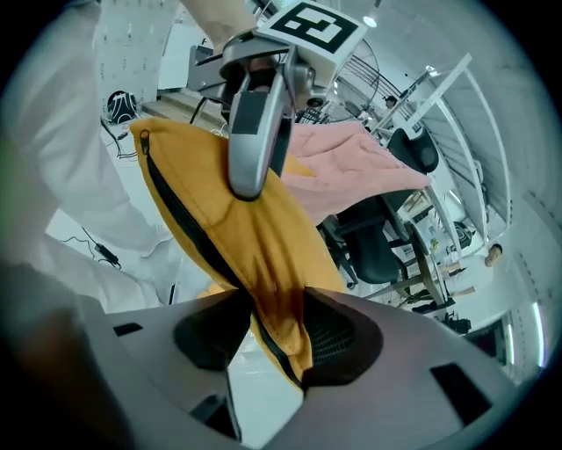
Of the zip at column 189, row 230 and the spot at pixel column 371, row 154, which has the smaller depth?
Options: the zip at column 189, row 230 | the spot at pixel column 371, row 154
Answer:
the zip at column 189, row 230
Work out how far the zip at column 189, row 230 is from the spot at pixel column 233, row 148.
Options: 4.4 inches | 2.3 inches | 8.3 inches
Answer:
2.3 inches
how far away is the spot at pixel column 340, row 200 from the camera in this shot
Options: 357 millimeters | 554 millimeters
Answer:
357 millimeters
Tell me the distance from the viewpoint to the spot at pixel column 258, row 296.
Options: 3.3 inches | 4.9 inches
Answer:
3.3 inches
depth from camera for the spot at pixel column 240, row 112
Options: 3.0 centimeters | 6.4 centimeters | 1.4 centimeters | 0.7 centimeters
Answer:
6.4 centimeters
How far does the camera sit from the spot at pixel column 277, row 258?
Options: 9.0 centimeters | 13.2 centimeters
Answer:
9.0 centimeters
